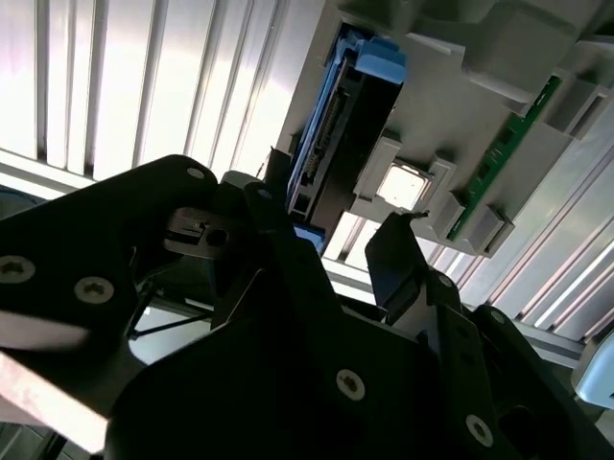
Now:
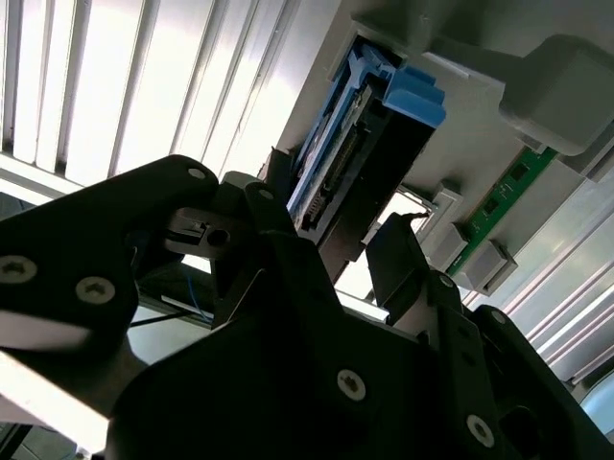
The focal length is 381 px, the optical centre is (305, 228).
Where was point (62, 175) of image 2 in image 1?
[91, 177]
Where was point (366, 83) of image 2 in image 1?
[344, 57]
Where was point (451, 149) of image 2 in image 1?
[441, 122]
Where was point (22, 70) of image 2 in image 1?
[51, 84]
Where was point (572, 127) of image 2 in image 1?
[521, 77]
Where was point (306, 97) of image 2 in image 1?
[303, 85]
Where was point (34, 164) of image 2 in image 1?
[65, 168]
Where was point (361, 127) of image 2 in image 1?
[341, 92]
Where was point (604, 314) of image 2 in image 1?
[608, 271]
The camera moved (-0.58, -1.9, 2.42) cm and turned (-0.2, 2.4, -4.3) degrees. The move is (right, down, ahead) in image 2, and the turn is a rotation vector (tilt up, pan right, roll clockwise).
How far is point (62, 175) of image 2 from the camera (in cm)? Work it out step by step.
Same point in image 1: (91, 177)
Lens distortion: small
With the camera's turn undone = (91, 177) rotated by (0.2, -2.4, 4.3) degrees = (74, 157)
Parallax in y = 157 - 175 = -18 px
Pixels from centre = 157 - 228 = -71 px
Depth = (focal length * move down - pixels from centre * move ahead) / parallax = (381 * (-1.9) - (-71) * 2.42) / (-18) = (-723.9 - (-171.82)) / (-18) = -552.08 / (-18) = 30.7 cm
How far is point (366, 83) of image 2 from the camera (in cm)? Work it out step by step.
Same point in image 1: (344, 57)
Lens distortion: small
With the camera's turn undone = (344, 57) rotated by (0.2, -2.4, 4.3) degrees = (341, 59)
Parallax in x = 341 - 366 = -25 px
Pixels from centre = 341 - 305 = 36 px
Depth = (focal length * move right - pixels from centre * move ahead) / parallax = (381 * (-0.58) - 36 * 2.42) / (-25) = (-220.98 - 87.12) / (-25) = -308.1 / (-25) = 12.3 cm
